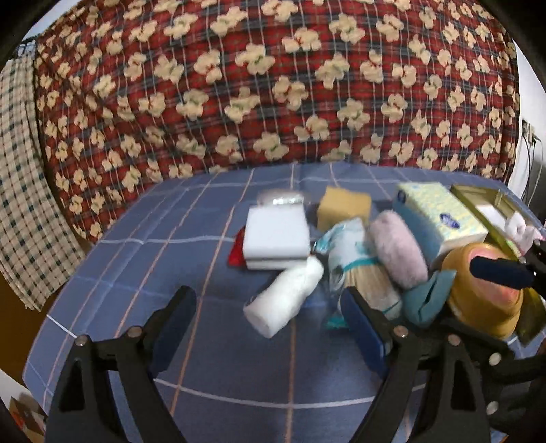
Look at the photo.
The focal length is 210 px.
Question: What is the Euclidean distance between the blue checked sheet at (232,385) and the yellow sponge at (340,205)? (Unit: inches)
Answer: 9

Question: Is the white gauze roll at (277,305) more than 0.8 in in width?
Answer: Yes.

